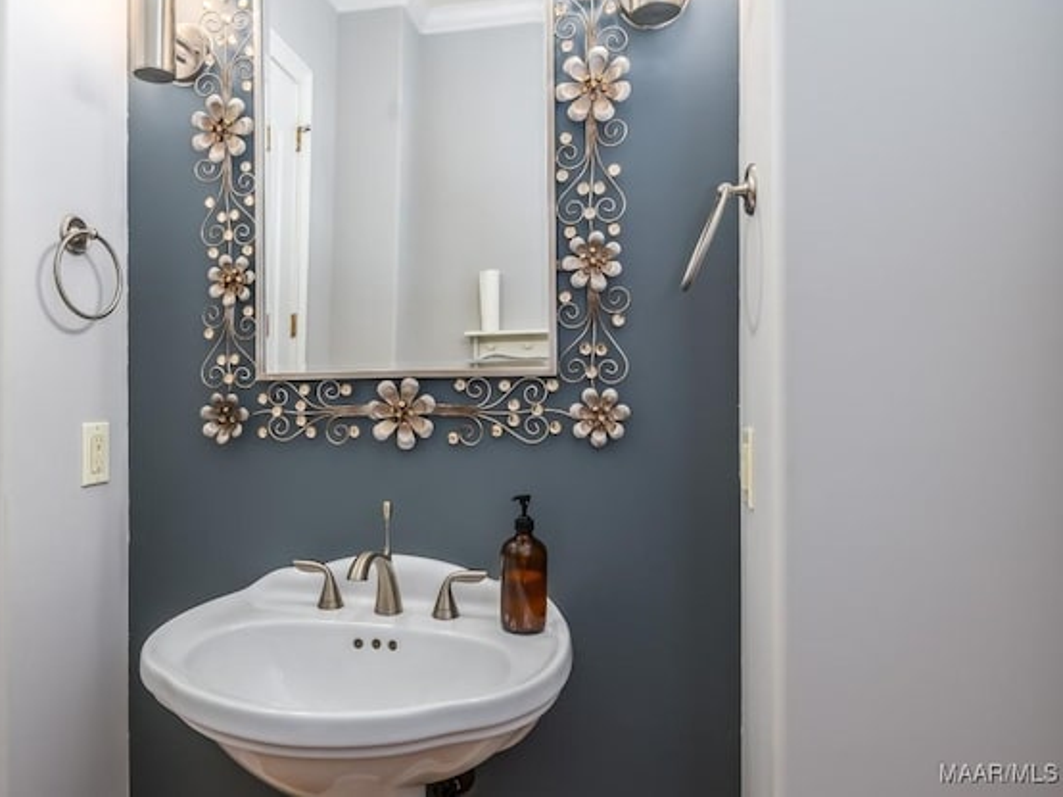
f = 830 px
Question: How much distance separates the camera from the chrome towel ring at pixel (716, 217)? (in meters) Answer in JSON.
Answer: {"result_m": 1.13}

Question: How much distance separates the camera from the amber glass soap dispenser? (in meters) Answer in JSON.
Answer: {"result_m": 1.18}

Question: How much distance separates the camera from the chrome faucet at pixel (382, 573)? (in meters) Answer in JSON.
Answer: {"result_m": 1.28}

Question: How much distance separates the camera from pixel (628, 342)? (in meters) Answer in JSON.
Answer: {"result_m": 1.27}

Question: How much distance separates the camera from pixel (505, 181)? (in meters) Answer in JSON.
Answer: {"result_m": 1.31}

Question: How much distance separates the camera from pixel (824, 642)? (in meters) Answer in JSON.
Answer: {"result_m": 0.93}

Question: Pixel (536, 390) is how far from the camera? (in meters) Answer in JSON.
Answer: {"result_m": 1.29}

